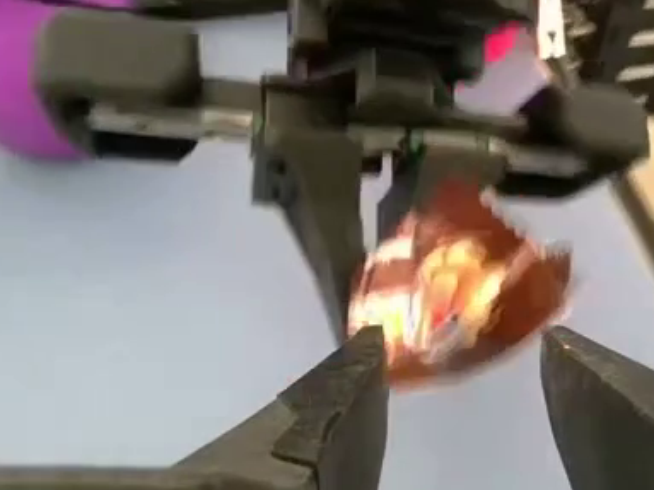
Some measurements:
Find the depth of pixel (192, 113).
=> The range from the camera to pixel (192, 113) is 6.8 inches.
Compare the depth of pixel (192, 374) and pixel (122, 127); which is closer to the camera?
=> In this photo, of pixel (192, 374) and pixel (122, 127), the one closer to the camera is pixel (122, 127).
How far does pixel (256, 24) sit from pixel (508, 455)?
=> From pixel (508, 455) to pixel (256, 24) it is 16.1 inches.
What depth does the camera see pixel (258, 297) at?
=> Pixel (258, 297) is at a depth of 13.1 inches.
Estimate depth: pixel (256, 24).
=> The range from the camera to pixel (256, 24) is 19.7 inches.
